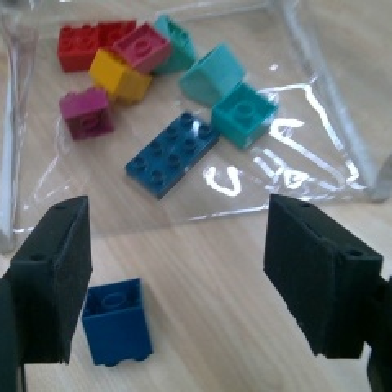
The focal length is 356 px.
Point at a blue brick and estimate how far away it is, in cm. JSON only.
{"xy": [118, 320], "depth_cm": 17.5}
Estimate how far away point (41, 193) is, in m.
0.24
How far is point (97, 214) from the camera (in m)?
0.23
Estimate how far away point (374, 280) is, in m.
0.07
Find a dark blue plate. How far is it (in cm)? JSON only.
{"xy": [172, 152], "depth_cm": 23.6}
